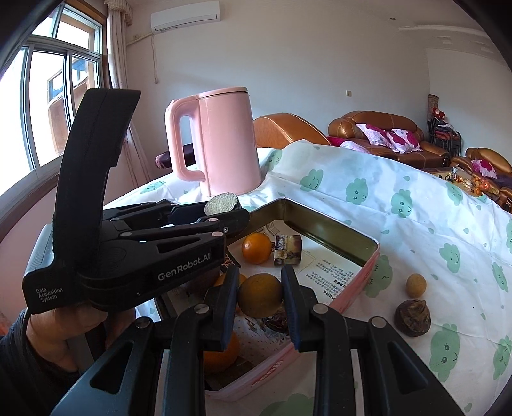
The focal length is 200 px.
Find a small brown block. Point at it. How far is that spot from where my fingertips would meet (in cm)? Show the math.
Where the fingertips would meet: at (260, 274), depth ≈ 12.9 cm
Small brown block: at (287, 249), depth ≈ 20.5 cm
Ahead = object depth - fingertip depth = 20.5 - 12.9 = 7.6 cm
Right of the fingertips ≈ 3.0 cm
Down from the fingertips ≈ -0.5 cm
Distance = √(ahead² + right² + down²) = √(7.6² + 3.0² + (-0.5)²) = 8.2 cm
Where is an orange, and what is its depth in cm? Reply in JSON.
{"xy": [260, 294], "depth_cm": 9.9}
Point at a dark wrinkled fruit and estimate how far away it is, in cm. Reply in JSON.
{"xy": [412, 318], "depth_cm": 11.8}
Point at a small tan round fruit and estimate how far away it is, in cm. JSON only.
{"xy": [416, 285], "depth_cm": 14.8}
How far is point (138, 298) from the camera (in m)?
0.071
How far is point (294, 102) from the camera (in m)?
2.143
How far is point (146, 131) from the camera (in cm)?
186.1
